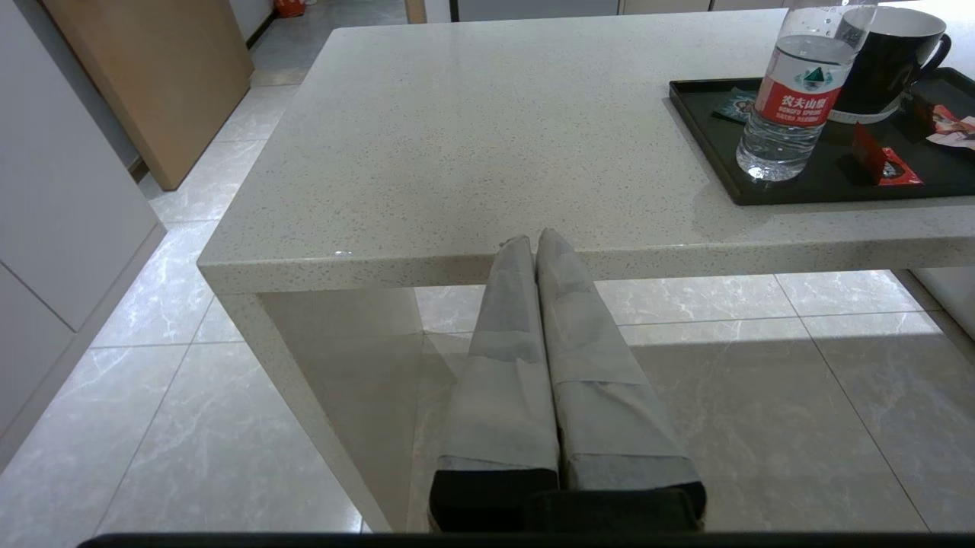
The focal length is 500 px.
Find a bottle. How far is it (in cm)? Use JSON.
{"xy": [824, 31], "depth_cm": 39.1}
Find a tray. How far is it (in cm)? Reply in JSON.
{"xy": [831, 181], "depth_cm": 48.6}
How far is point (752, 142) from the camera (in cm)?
47.5
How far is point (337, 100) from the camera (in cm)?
65.4
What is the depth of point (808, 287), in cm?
151.4
